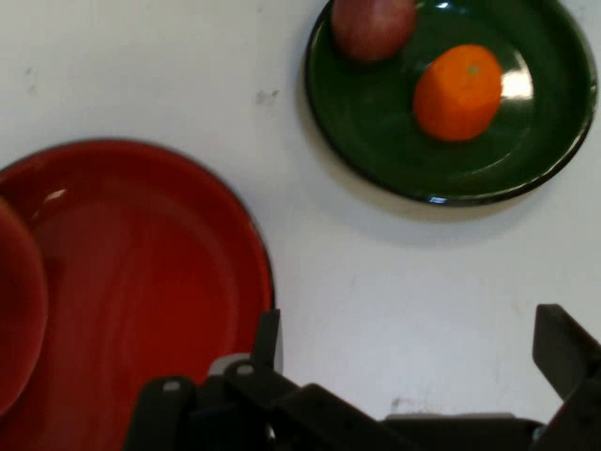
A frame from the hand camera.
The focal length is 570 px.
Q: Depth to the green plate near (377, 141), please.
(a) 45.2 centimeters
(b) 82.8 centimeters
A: (a)
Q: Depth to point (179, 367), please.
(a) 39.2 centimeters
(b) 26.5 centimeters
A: (a)
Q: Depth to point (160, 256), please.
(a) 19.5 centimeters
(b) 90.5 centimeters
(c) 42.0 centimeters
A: (c)
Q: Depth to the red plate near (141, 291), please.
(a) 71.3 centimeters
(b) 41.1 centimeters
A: (b)
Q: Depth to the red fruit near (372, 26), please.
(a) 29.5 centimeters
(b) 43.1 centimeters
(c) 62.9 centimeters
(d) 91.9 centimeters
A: (b)
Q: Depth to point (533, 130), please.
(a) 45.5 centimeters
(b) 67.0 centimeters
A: (a)
